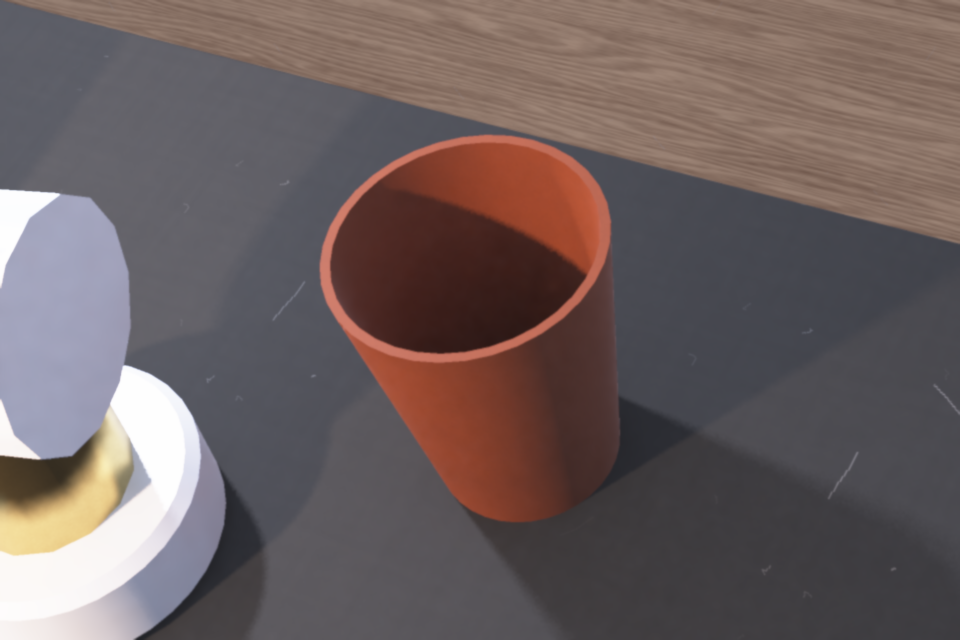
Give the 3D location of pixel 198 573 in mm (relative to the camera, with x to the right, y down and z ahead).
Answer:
(-90, 81, 650)

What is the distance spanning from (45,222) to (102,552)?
4.73 inches

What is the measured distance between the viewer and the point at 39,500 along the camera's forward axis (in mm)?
613

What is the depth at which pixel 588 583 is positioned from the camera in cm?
62.6

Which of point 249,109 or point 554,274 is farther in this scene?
point 249,109

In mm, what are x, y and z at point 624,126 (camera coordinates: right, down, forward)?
(144, -193, 2020)

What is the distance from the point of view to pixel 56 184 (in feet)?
2.586

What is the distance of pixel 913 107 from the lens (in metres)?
1.956

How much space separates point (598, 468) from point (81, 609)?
16.6 cm

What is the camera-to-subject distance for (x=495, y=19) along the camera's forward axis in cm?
215.7

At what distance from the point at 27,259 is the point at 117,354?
0.060 metres

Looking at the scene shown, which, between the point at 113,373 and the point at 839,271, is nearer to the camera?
the point at 113,373

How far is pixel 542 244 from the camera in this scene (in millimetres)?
633

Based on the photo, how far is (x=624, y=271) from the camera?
0.701 m

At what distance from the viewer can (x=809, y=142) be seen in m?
1.956

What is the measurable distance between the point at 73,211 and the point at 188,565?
132 millimetres

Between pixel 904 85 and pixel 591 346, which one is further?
pixel 904 85
